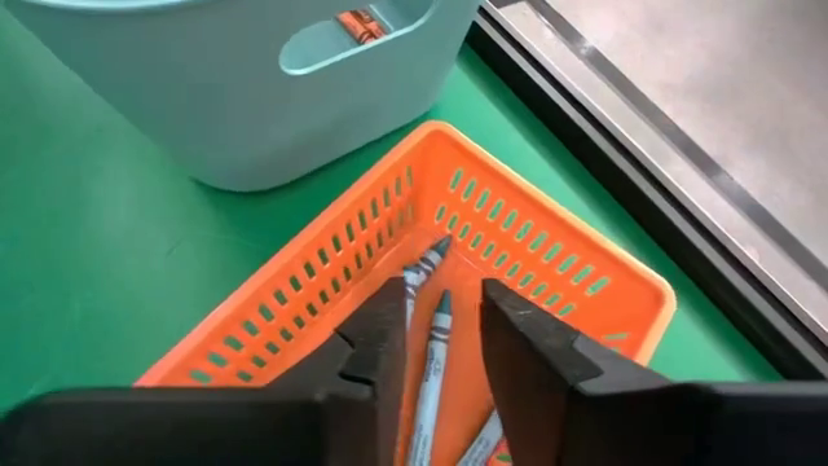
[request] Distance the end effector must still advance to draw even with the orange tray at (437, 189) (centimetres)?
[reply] 8.6 cm
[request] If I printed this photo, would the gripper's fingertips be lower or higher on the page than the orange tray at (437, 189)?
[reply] lower
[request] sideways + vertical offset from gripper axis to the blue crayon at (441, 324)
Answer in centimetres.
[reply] 0.2 cm right, 4.5 cm down
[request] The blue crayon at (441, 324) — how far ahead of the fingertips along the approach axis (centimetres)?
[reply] 5.9 cm
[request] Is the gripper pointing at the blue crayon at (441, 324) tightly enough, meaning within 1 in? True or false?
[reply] false
